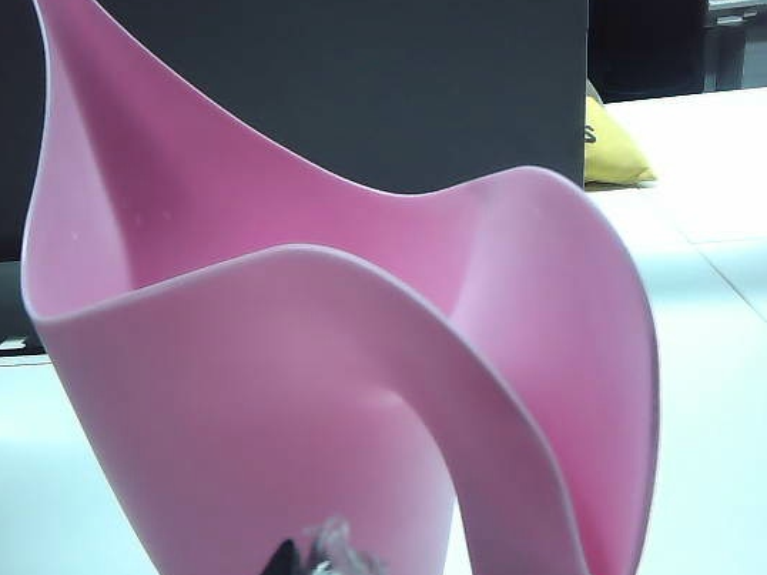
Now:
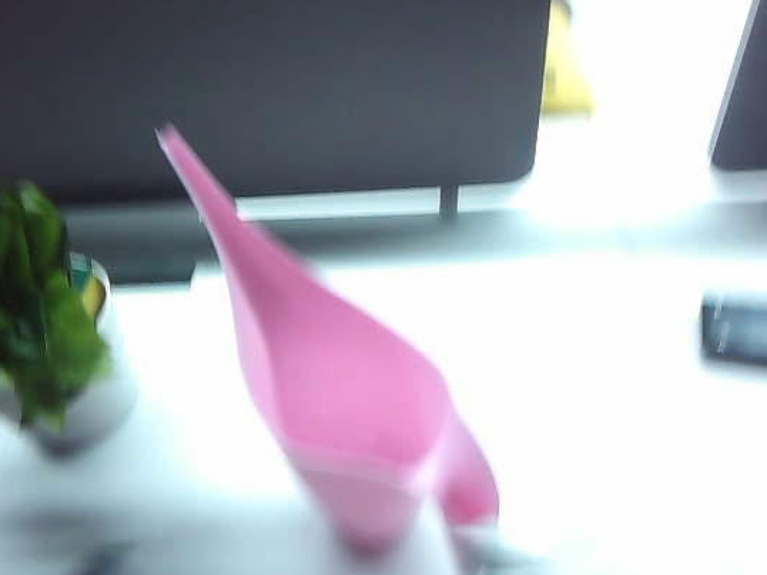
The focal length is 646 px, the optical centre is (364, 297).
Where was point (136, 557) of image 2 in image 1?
out of view
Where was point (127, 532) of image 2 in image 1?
out of view
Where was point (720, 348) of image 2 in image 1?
out of view
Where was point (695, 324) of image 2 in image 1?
out of view
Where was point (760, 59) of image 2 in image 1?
out of view
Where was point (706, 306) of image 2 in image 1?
out of view
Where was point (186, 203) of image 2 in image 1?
hidden
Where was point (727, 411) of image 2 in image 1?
out of view
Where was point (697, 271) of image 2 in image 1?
out of view
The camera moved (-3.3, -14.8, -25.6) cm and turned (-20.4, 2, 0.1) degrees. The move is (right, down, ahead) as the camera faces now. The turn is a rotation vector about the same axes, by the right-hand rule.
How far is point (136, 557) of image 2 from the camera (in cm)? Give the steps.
In image 1: out of view, so can't triangulate
Estimated depth ≈ 55.7 cm
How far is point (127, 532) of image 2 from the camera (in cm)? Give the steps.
In image 1: out of view, so can't triangulate
Estimated depth ≈ 57.4 cm
